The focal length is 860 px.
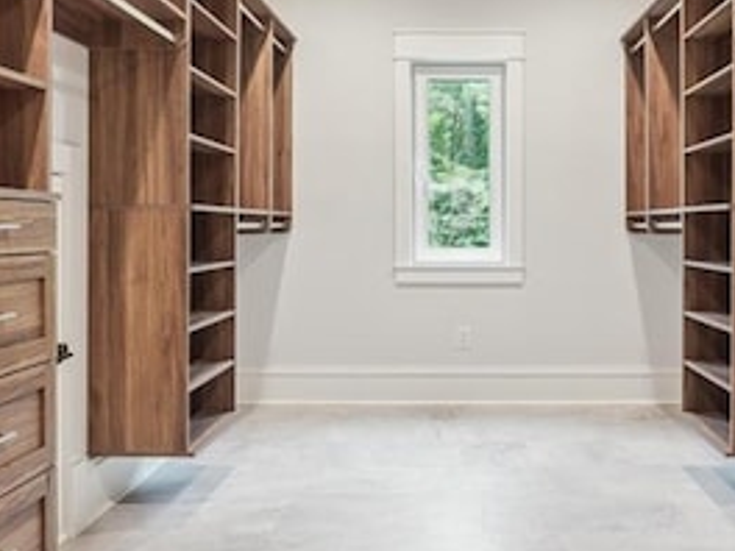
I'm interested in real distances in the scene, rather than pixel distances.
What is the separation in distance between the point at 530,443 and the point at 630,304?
1322 mm

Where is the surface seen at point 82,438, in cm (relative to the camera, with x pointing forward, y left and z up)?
(334, 103, -59)

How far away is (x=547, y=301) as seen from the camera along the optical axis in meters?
5.25

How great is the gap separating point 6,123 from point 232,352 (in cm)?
223

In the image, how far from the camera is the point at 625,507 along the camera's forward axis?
3.34 m

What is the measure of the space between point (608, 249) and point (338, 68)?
2016 mm

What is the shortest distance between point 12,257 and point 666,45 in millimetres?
3592

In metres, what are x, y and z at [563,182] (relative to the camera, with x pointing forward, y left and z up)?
(5.22, -1.23, 0.58)

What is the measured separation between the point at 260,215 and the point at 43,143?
2562 mm

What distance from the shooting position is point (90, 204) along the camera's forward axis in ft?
10.8

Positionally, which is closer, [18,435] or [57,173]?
[18,435]

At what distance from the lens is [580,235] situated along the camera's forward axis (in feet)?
17.1

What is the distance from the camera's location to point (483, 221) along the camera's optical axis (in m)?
5.41

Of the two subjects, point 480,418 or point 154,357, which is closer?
point 154,357

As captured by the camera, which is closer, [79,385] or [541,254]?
[79,385]

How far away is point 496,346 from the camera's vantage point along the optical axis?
5.30m

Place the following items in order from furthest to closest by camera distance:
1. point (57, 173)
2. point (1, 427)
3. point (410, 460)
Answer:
point (410, 460) > point (57, 173) > point (1, 427)

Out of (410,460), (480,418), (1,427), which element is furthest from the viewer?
(480,418)

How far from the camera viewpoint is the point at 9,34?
2.13m

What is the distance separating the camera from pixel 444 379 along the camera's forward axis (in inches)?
210

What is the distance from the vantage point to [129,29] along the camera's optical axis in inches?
124

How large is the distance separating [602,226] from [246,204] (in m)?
2.18

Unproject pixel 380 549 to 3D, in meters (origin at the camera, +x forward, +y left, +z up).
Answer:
(2.99, -0.06, -0.93)
